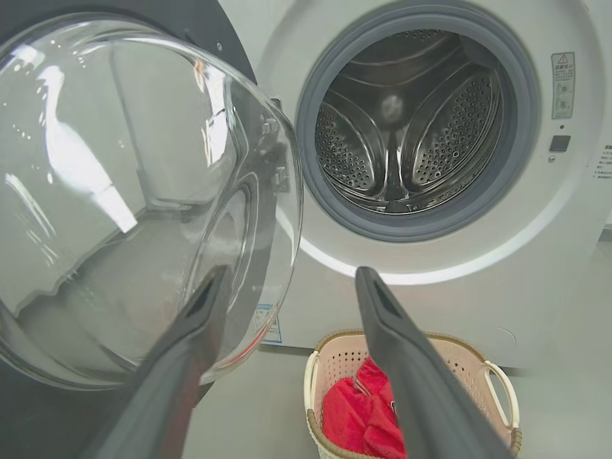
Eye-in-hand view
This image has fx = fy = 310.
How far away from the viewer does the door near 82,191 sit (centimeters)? It's roughly 16.9 cm from the lens.
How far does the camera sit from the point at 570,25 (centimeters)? I'd estimate 33.6 cm.
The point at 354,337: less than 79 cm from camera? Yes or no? Yes
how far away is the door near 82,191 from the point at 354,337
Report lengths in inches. That's roughly 18.3 in.
